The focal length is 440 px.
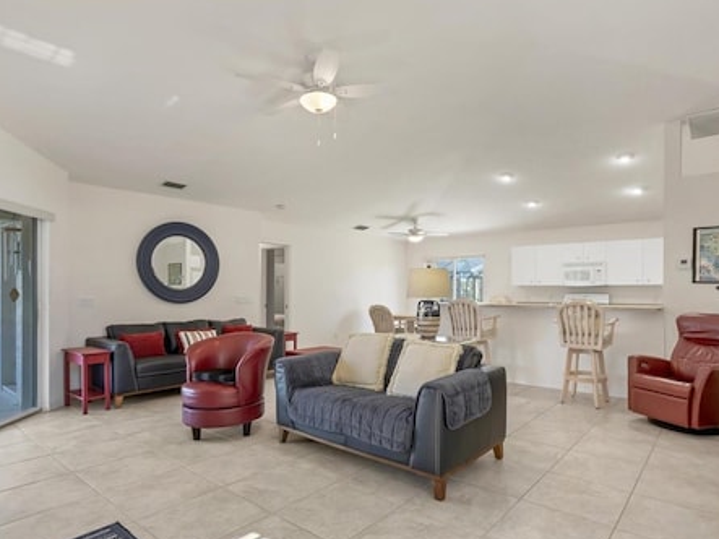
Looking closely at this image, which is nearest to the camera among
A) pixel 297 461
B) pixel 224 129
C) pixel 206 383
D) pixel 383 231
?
pixel 297 461

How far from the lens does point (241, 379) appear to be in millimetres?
3630

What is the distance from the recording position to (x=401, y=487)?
2617 mm

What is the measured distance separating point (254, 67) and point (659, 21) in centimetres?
278

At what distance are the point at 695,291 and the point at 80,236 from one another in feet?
21.3

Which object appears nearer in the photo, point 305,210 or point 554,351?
point 554,351

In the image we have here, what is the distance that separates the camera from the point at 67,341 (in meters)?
4.97

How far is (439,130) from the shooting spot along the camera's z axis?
4.63 m

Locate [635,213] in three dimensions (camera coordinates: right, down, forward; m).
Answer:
(4.29, -0.85, 6.67)

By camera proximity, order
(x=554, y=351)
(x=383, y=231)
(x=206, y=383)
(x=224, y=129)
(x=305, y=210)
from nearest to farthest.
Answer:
(x=206, y=383) → (x=224, y=129) → (x=554, y=351) → (x=305, y=210) → (x=383, y=231)

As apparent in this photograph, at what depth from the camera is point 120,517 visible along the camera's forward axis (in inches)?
91.8

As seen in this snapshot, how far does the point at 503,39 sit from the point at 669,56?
1259mm

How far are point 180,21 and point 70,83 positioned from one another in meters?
1.15

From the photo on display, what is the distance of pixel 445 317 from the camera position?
589 centimetres

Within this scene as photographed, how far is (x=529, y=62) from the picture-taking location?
3.38m

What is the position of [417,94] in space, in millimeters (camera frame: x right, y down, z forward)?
(524, -1506, 3946)

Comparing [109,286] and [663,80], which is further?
[109,286]

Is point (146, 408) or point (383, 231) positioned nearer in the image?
point (146, 408)

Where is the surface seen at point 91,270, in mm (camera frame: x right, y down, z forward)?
(-3028, 33, 5274)

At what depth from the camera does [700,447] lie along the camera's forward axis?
3188 mm

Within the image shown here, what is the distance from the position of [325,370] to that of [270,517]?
1396mm

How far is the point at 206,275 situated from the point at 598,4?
17.2 ft

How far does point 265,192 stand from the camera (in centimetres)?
606
